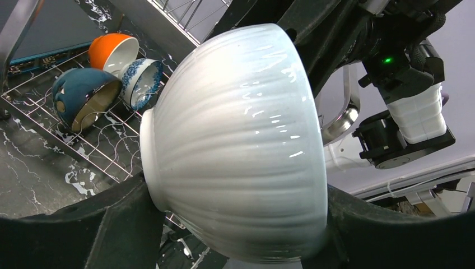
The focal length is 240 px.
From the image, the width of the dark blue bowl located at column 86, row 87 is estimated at 10.3 cm.
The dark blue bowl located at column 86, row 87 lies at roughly 37.7 cm from the camera.
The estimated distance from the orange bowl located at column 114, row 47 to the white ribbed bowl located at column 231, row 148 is 48.4 cm.
